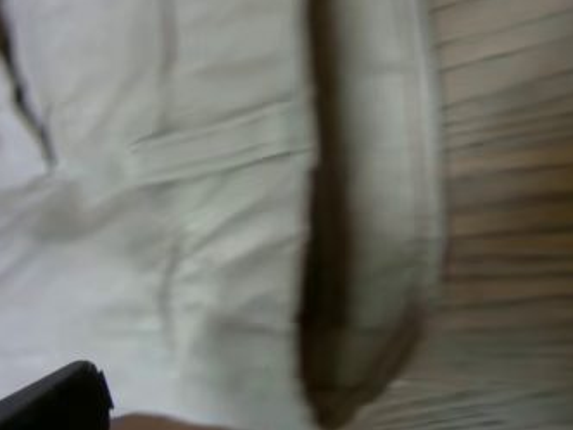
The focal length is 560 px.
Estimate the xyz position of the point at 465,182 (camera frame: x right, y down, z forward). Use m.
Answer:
(0.053, -0.010, 0.160)

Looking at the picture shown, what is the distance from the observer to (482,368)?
0.168 m

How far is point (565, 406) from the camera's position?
16.0 centimetres

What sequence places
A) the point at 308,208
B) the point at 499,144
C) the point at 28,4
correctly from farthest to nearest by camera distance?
1. the point at 28,4
2. the point at 308,208
3. the point at 499,144

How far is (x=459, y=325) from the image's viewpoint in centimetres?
16.9

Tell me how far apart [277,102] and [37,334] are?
139 millimetres

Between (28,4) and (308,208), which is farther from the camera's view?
(28,4)

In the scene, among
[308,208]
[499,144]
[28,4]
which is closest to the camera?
[499,144]

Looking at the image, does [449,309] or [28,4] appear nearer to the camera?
[449,309]

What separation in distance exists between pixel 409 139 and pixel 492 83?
29 mm

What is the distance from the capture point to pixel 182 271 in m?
0.201

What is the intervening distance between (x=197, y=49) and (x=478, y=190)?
3.85 inches

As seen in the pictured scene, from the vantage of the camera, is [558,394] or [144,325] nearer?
[558,394]

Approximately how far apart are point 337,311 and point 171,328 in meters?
0.062

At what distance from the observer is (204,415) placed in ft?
0.682

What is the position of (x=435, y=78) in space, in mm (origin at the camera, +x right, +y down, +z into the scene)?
(44, -40, 158)

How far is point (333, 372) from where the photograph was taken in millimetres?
188

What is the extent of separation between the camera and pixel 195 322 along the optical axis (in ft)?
0.661

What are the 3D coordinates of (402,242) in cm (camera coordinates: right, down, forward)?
(3.6, 0.9, 17.1)

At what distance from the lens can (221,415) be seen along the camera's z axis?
0.670 feet

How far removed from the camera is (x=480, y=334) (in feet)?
0.547

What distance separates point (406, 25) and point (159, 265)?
0.116 m

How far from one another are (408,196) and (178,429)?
0.413 ft
